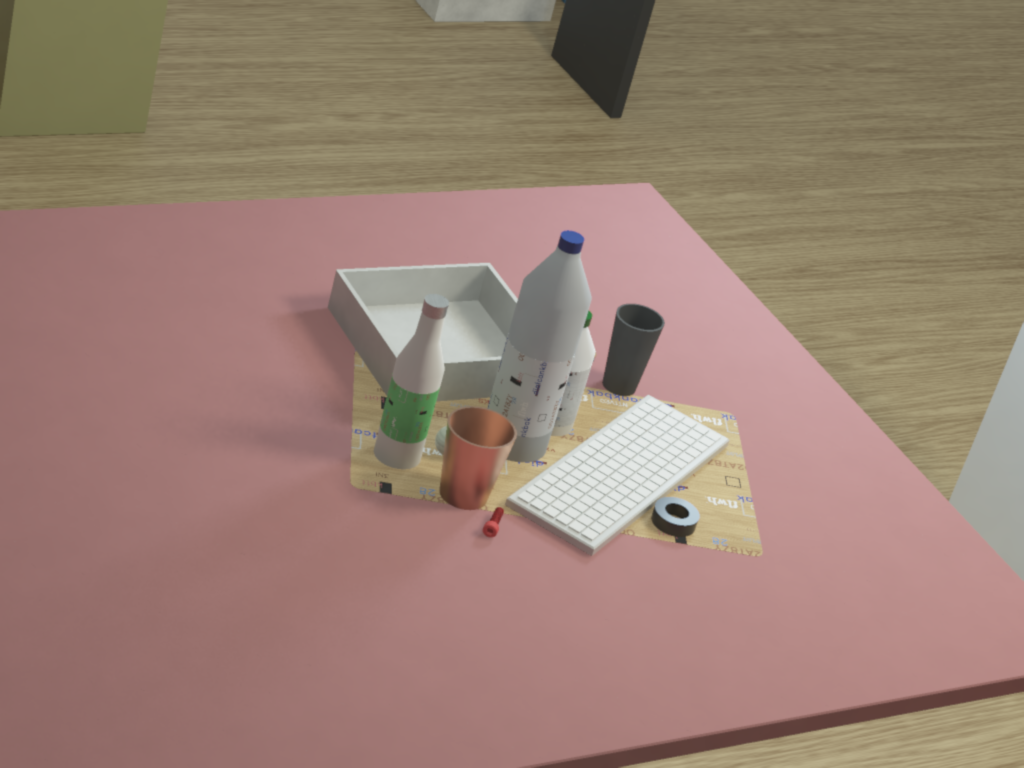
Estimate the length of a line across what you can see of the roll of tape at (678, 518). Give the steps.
Real size ≈ 5.6 cm
Opposite edges: (653, 509), (696, 524)
Apparent size = √((696 − 653)² + (524 − 509)²) = 46 px
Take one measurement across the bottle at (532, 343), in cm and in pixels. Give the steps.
Real size ≈ 8.7 cm
Opposite edges: (507, 336), (574, 355)
Apparent size = √((574 − 507)² + (355 − 336)²) = 70 px
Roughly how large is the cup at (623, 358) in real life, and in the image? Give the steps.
Real size ≈ 12.5 cm
Opposite edges: (610, 392), (644, 306)
Apparent size = √((644 − 610)² + (392 − 306)²) = 92 px
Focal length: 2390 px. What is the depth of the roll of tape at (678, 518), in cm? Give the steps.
Distance from the camera = focal length × real size / apparent size = 2390 × 5.6 / 46 = 291.0 cm
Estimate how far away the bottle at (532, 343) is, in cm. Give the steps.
Distance from the camera = focal length × real size / apparent size = 2390 × 8.7 / 70 = 297.0 cm
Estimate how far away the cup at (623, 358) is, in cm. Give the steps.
Distance from the camera = focal length × real size / apparent size = 2390 × 12.5 / 92 = 324.7 cm
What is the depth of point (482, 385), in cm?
312.3
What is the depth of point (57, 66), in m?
4.955
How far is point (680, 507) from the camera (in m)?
3.008
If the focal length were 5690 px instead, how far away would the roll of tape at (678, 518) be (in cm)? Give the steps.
Distance from the camera = focal length × real size / apparent size = 5690 × 5.6 / 46 = 692.7 cm
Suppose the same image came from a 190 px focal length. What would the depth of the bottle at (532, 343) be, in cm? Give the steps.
Distance from the camera = focal length × real size / apparent size = 190 × 8.7 / 70 = 23.6 cm
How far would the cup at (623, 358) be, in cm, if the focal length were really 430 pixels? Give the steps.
Distance from the camera = focal length × real size / apparent size = 430 × 12.5 / 92 = 58.4 cm
